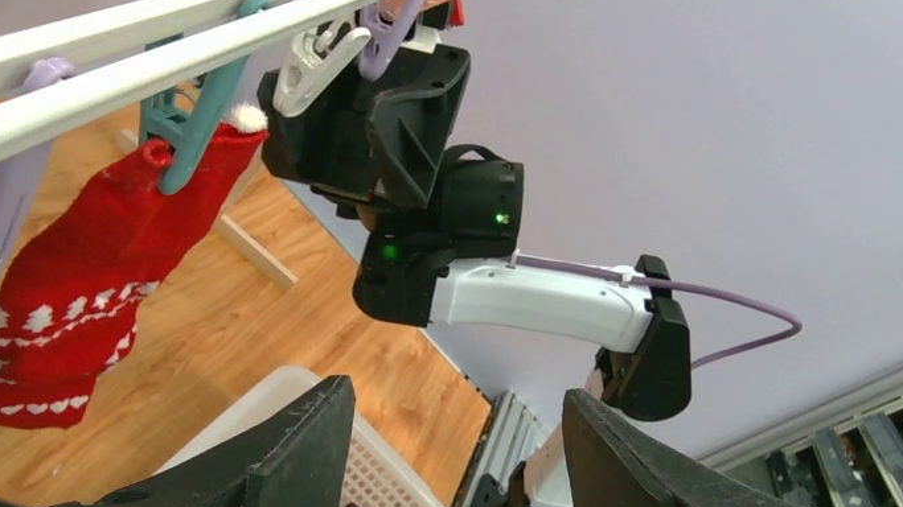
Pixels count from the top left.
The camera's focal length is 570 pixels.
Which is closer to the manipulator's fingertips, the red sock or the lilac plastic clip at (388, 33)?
the red sock

